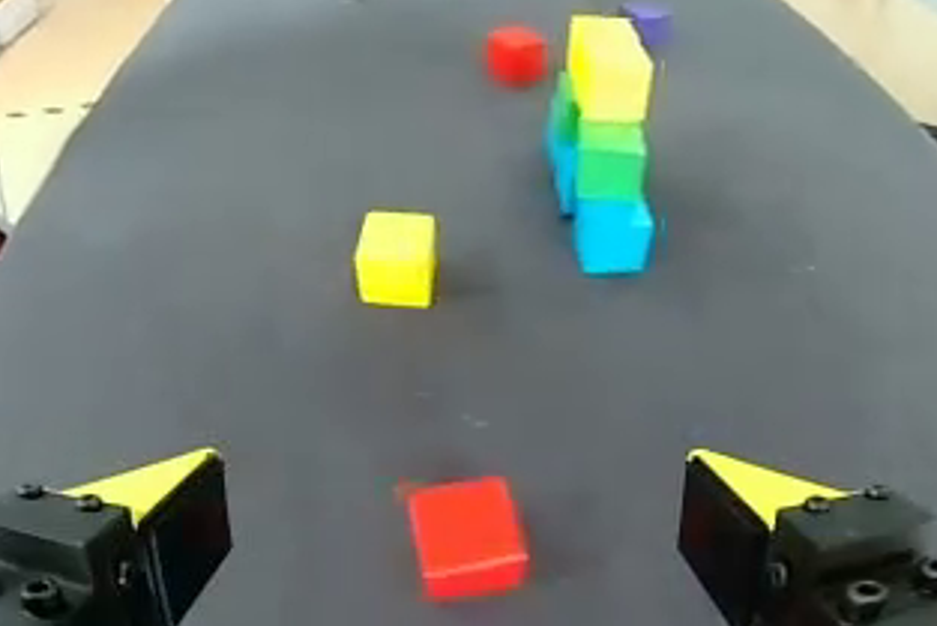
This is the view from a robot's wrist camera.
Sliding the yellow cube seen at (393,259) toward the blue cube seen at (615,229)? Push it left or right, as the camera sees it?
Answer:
Right.
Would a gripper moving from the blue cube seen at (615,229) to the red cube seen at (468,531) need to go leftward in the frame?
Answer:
Yes.
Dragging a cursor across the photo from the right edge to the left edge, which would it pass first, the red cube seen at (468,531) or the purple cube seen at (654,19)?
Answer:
The purple cube.
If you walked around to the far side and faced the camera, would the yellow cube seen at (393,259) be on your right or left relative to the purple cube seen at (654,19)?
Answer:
Right.
